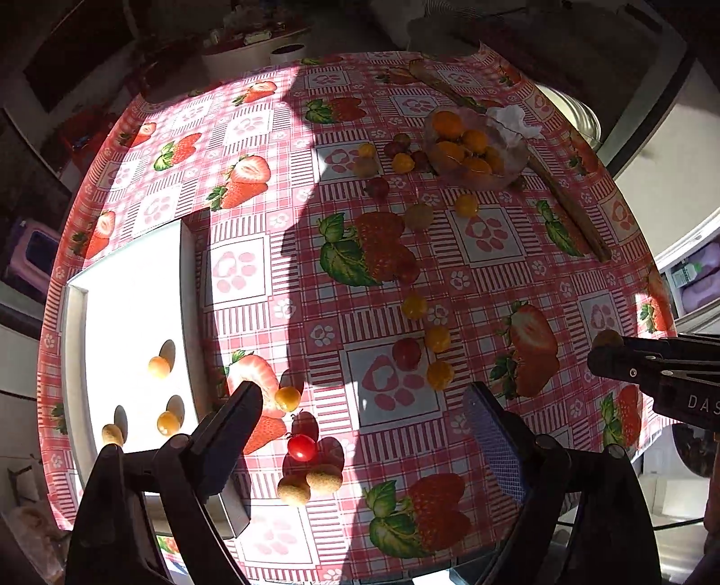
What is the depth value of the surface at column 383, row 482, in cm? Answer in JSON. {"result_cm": 18.8}
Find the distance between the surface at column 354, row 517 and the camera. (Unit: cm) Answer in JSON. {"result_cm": 17.7}
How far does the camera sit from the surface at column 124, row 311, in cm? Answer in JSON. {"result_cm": 22.4}
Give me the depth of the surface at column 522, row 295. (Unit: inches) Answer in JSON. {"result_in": 9.3}
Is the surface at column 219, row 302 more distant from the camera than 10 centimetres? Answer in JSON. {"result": true}
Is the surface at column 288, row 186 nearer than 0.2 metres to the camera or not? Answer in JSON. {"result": false}
